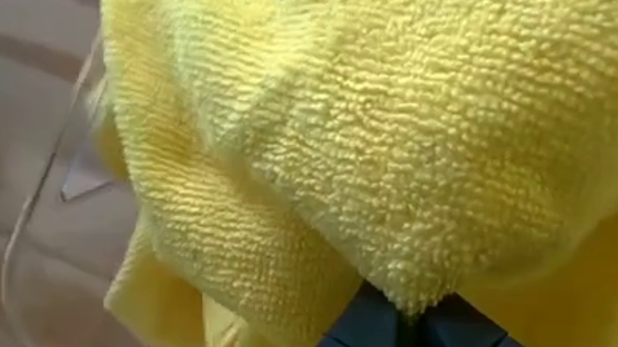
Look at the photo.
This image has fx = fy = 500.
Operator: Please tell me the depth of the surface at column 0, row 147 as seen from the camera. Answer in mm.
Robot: That's 293 mm.
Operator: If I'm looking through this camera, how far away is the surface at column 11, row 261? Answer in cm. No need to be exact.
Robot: Somewhere near 28 cm.
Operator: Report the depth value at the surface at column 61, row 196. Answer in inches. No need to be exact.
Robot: 11 in.
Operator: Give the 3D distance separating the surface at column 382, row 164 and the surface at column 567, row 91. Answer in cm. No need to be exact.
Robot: It's about 3 cm.
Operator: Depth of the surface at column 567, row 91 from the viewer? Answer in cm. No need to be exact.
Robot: It's roughly 8 cm from the lens.
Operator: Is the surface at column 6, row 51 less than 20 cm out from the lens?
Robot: no
